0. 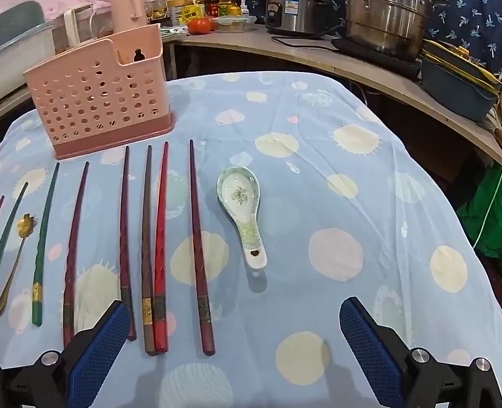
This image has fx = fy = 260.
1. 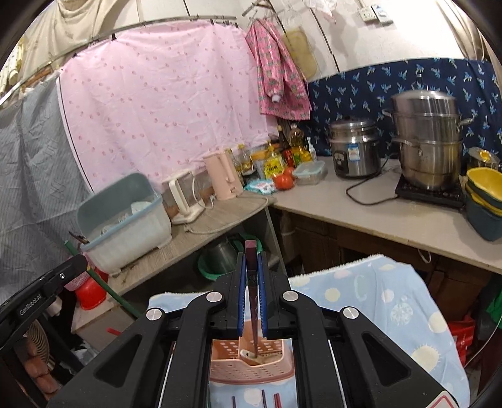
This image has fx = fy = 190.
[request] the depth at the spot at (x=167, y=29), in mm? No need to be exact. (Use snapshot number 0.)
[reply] 836 millimeters or so.
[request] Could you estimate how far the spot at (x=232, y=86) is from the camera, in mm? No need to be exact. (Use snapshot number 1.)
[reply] Roughly 1020 millimeters.
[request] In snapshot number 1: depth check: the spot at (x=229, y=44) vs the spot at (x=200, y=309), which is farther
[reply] The farther one is the spot at (x=229, y=44).
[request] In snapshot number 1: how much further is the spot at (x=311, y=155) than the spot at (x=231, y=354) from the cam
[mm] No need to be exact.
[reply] by 816 millimeters
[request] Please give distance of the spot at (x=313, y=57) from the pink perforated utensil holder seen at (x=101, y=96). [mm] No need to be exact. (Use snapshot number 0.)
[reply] Close to 535 millimeters.
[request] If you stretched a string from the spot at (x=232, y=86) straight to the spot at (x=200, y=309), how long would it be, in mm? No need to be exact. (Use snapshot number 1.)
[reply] They're about 1253 millimeters apart.
